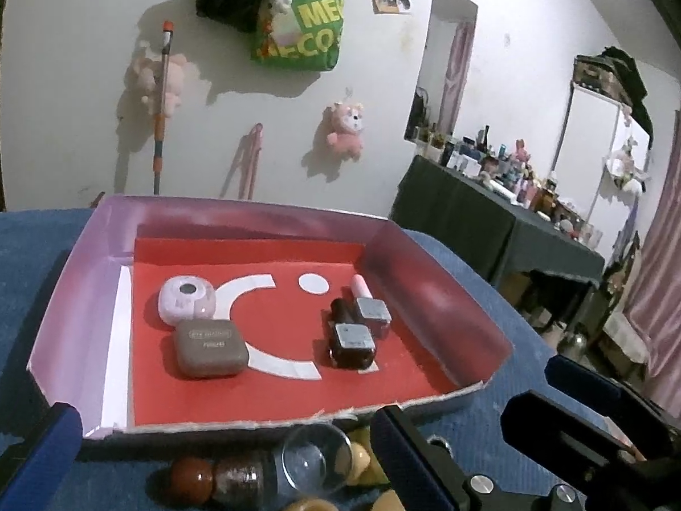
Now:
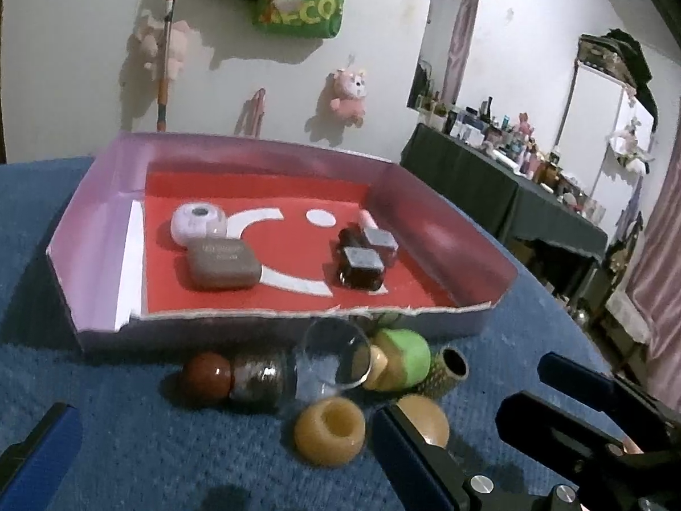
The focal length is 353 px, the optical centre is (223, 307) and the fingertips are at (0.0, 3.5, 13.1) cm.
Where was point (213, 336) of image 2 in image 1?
[197, 437]
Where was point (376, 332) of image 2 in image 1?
[360, 429]
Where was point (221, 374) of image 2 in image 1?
[203, 479]
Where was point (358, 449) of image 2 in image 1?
out of view
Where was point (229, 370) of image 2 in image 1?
[211, 476]
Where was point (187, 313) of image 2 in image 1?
[169, 427]
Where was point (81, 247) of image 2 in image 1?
[67, 330]
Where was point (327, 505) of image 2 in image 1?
out of view
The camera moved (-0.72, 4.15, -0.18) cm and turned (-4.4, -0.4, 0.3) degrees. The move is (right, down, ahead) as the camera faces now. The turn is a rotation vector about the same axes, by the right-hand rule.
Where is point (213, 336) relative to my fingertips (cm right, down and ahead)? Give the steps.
Same point in image 1: (197, 437)
Lens distortion: too large to triangulate
Depth by eye ≈ 18.1 cm
Right of the camera = (x - centre x) · depth / focal length = (213 - 223) · 18.1 / 353 = -0.5 cm
Down from the camera = (y - centre y) · depth / focal length = (336 - 307) · 18.1 / 353 = 1.5 cm
Offset = (right, down, depth) - fingertips = (-0.5, 1.5, 18.1) - (0.0, 3.5, 13.1) = (-0.5, -2.0, 5.0) cm
Between the fingers? no
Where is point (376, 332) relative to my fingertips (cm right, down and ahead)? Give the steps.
Same point in image 1: (360, 429)
Lens distortion: too large to triangulate
Depth by eye ≈ 19.1 cm
Right of the camera ≈ 8.9 cm
Down from the camera ≈ 1.4 cm
Offset = (right, down, depth) - fingertips = (8.9, 1.4, 19.1) - (0.0, 3.5, 13.1) = (8.9, -2.1, 6.0) cm
Between the fingers? no
